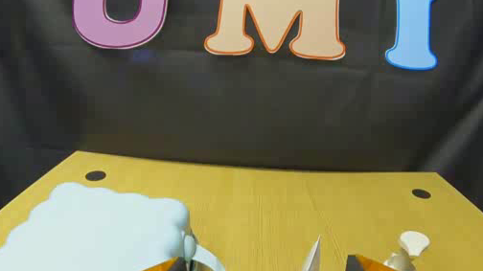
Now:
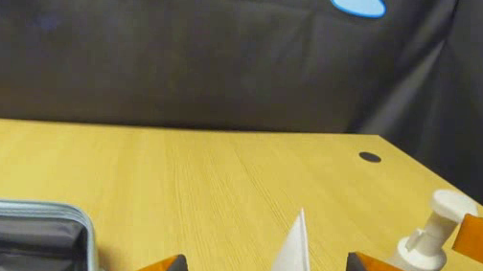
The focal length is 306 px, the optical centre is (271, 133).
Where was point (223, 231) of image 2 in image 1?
[290, 249]
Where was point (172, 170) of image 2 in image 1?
[257, 203]
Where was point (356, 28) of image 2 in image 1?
[410, 81]
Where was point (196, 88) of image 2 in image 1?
[279, 136]
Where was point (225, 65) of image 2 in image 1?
[301, 118]
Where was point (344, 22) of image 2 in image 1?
[399, 77]
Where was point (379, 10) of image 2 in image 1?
[431, 62]
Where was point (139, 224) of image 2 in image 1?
[231, 241]
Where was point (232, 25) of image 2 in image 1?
[305, 86]
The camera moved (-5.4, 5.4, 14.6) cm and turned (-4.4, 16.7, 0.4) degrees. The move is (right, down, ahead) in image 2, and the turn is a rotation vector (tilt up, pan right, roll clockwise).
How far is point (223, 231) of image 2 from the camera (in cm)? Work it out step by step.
Match in image 1: (290, 249)
Lens distortion: too large to triangulate
Depth ~ 34.5 cm
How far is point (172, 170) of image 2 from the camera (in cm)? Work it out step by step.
Match in image 1: (257, 203)
Lens distortion: too large to triangulate
Depth ~ 45.6 cm
